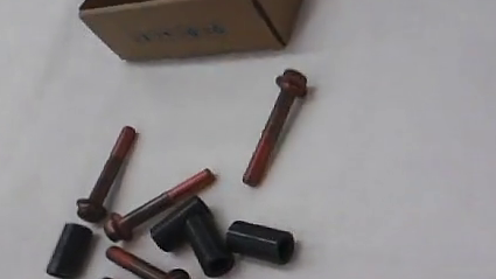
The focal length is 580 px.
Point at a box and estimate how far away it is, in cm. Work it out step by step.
Pixel: (168, 32)
Edge pixels: (83, 4), (301, 4)
Span in pixels = 301 - 83 = 218 px
True span ≈ 14.8 cm
Distance = focal length × true span / span in pixels = 580 × 14.8 / 218 = 39.4 cm
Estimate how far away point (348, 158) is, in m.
0.30
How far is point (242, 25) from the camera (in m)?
0.35
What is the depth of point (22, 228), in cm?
37.7
